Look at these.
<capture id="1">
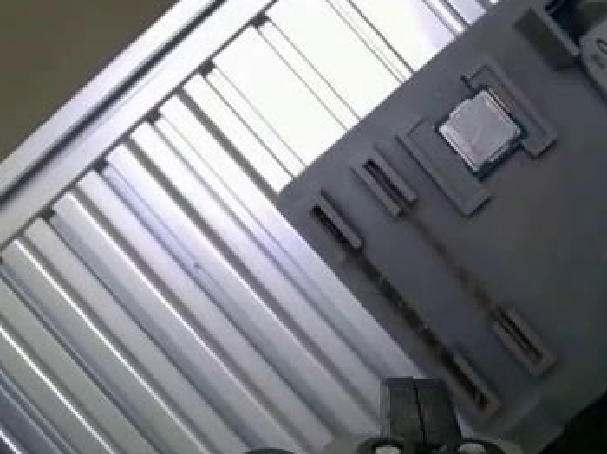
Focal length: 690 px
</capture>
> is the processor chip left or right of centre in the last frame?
right
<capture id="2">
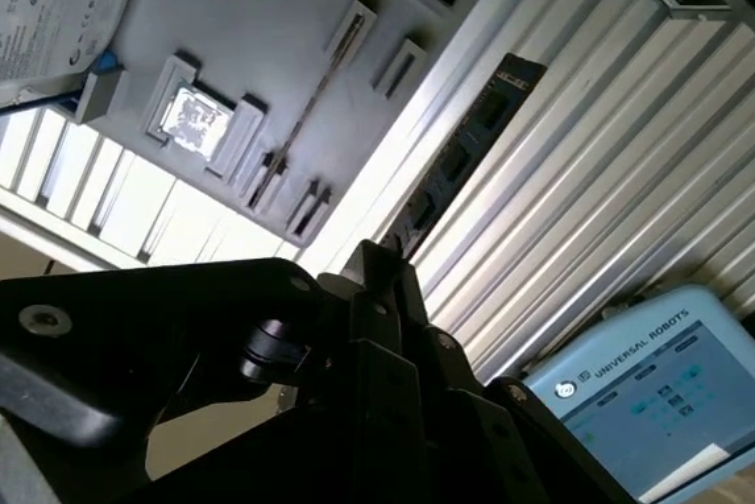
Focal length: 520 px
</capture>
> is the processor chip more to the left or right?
left
